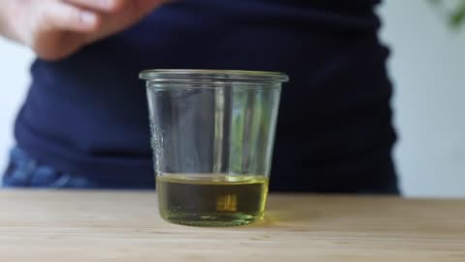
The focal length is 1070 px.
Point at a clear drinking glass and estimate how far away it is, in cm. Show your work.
Location: (213, 142)
Endpoints: (211, 225), (213, 70)
Size in pixels = sqrt((213 - 211)^2 + (225 - 70)^2) = 155 px
Physical size ≈ 11.0 cm
Depth = focal length * physical size / size in pixels = 1070 * 11.0 / 155 = 75.9 cm
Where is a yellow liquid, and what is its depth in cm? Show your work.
Location: (212, 199)
Endpoints: (158, 198), (265, 199)
Size in pixels = sqrt((265 - 158)^2 + (199 - 198)^2) = 107 px
Physical size ≈ 7.6 cm
Depth = focal length * physical size / size in pixels = 1070 * 7.6 / 107 = 76.0 cm
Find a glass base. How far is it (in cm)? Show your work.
Location: (213, 219)
Endpoints: (162, 216), (262, 218)
Size in pixels = sqrt((262 - 162)^2 + (218 - 216)^2) = 100 px
Physical size ≈ 7.1 cm
Depth = focal length * physical size / size in pixels = 1070 * 7.1 / 100 = 76.0 cm
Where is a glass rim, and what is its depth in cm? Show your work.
Location: (212, 75)
Endpoints: (139, 75), (288, 77)
Size in pixels = sqrt((288 - 139)^2 + (77 - 75)^2) = 149 px
Physical size ≈ 10.5 cm
Depth = focal length * physical size / size in pixels = 1070 * 10.5 / 149 = 75.4 cm
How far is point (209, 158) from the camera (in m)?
0.758
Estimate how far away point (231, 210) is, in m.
0.753
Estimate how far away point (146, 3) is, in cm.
90.5
